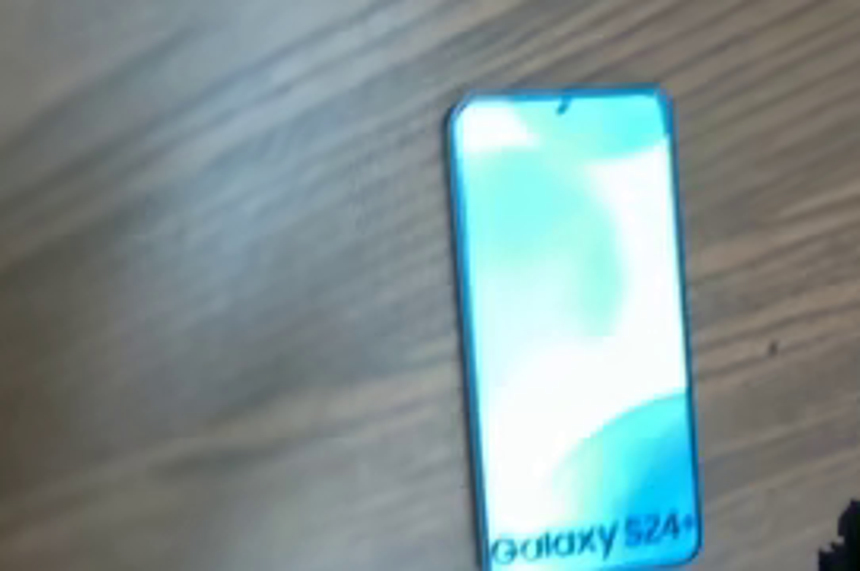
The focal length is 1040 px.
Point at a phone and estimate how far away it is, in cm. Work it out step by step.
Pixel: (572, 242)
Endpoints: (465, 345), (687, 329)
Apparent size = sqrt((687 - 465)^2 + (345 - 329)^2) = 223 px
Physical size: about 7.5 cm
Depth = focal length * physical size / apparent size = 1040 * 7.5 / 223 = 35.0 cm
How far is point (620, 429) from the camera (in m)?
0.34
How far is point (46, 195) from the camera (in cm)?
31.0
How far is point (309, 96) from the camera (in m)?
0.33
